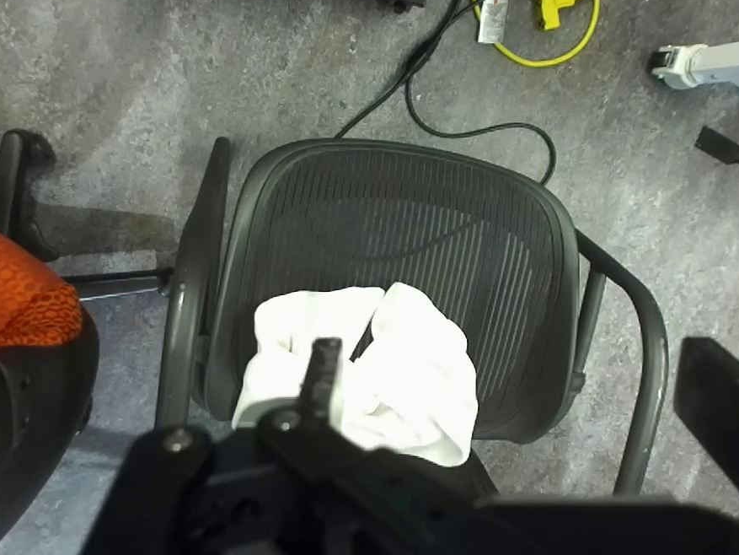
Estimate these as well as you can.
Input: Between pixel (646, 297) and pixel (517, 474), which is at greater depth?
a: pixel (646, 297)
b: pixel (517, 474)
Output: b: pixel (517, 474)
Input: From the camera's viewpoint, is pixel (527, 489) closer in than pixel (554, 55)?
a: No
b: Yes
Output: a: No
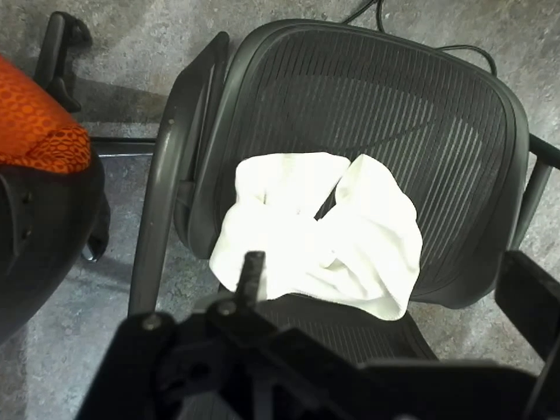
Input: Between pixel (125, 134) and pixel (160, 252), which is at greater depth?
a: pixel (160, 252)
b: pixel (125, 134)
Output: b: pixel (125, 134)
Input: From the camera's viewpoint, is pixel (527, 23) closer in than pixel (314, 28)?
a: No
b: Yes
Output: a: No
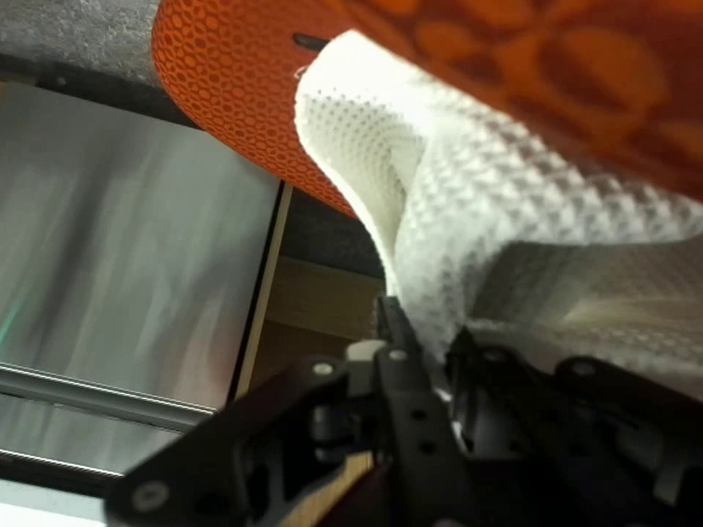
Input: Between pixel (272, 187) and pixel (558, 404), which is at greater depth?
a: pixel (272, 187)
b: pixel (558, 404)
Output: a: pixel (272, 187)
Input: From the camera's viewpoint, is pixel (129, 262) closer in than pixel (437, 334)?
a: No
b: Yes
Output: a: No
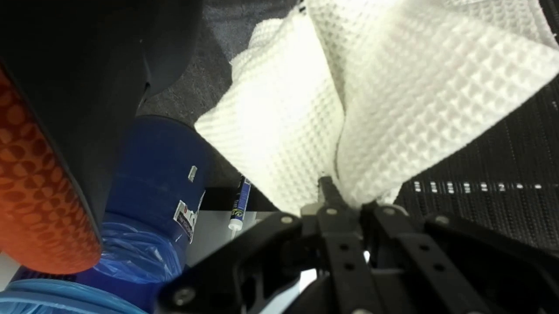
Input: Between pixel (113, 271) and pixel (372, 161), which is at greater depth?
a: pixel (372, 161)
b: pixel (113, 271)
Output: b: pixel (113, 271)
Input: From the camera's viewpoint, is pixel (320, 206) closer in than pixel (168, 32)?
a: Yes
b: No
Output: a: Yes
